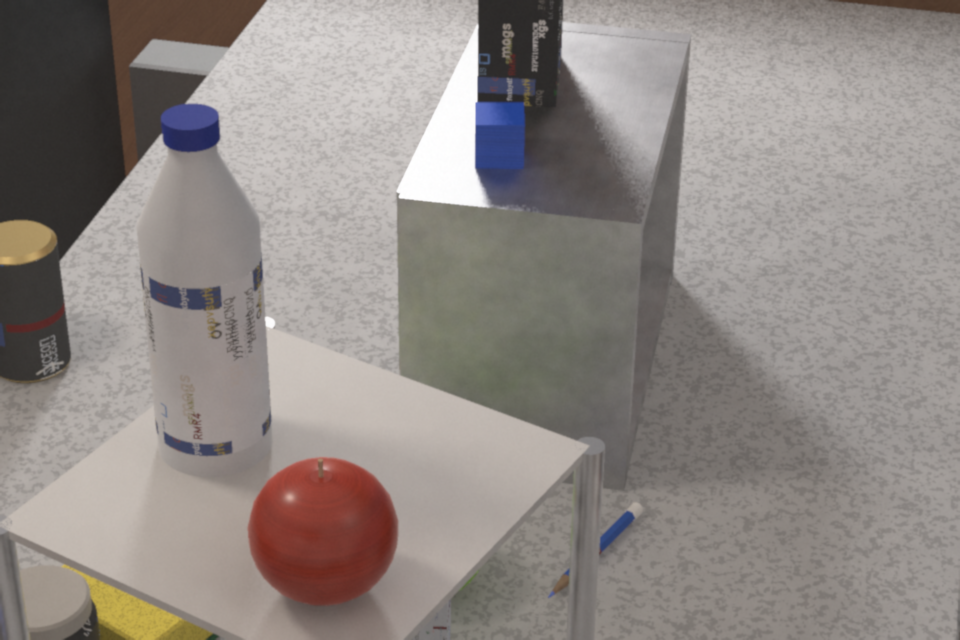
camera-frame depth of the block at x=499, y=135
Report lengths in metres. 1.44 m
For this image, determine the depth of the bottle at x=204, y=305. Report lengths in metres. 1.06 m
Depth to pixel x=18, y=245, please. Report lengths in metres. 1.58 m
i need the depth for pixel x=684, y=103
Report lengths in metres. 1.67 m
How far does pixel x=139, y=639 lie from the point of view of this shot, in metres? 1.32 m
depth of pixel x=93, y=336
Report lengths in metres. 1.69 m
